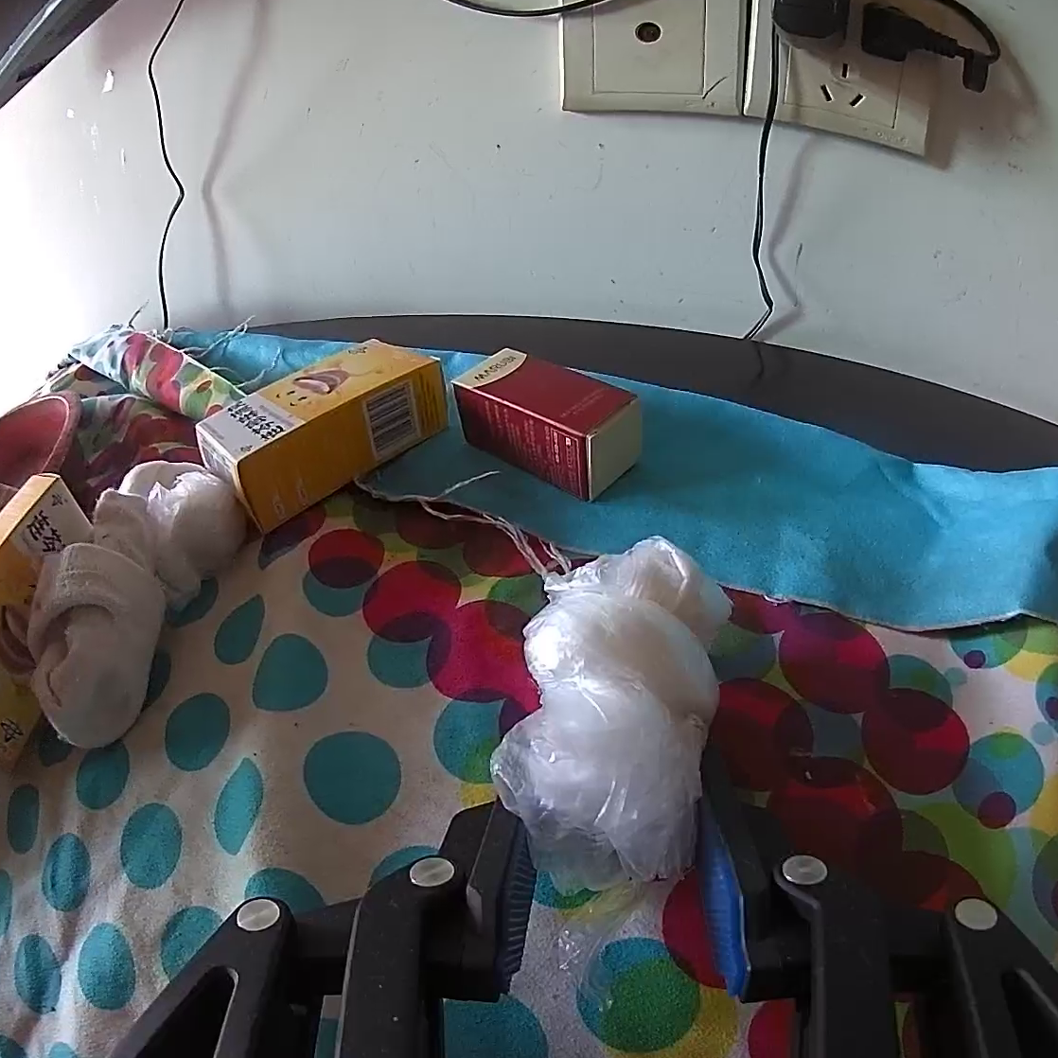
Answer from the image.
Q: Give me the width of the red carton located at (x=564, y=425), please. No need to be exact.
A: 4 centimeters
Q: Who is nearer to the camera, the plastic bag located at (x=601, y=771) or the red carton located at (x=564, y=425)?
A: the plastic bag
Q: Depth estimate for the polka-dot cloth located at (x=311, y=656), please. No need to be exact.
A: 15 centimeters
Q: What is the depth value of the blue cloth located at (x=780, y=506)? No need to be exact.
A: 18 centimeters
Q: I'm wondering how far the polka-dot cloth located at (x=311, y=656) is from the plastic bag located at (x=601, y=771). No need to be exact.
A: 10 centimeters
